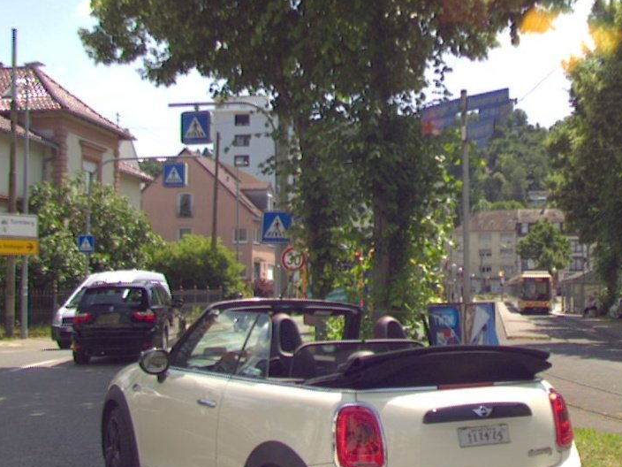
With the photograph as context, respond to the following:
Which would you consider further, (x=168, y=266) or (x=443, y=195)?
(x=168, y=266)

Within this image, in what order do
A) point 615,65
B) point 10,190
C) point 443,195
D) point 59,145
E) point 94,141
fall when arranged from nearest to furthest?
point 443,195, point 615,65, point 10,190, point 59,145, point 94,141

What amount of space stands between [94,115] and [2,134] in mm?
7748

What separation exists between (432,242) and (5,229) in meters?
19.2

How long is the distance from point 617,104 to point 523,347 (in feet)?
85.3

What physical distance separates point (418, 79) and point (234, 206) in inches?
2259

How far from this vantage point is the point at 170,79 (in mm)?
17413

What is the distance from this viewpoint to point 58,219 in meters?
35.6

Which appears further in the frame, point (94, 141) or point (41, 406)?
point (94, 141)

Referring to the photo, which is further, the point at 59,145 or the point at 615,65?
the point at 59,145

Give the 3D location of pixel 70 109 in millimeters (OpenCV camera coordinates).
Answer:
(-9796, -4959, 37320)

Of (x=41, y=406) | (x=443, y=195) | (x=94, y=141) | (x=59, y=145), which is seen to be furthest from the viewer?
(x=94, y=141)

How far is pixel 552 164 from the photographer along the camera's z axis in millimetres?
48998

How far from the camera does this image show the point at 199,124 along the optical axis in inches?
930

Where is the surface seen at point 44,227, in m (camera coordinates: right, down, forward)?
(-9.71, -0.17, 33.36)

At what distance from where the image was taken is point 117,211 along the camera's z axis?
35.7 metres

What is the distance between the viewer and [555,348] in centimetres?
419

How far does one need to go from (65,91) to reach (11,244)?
14.7 metres

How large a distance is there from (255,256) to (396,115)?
5863 cm

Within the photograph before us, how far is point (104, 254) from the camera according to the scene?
114ft

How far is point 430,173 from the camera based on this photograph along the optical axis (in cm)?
1272

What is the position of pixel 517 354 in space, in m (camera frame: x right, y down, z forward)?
(0.97, 0.55, 4.06)

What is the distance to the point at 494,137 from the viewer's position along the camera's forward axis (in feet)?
27.8
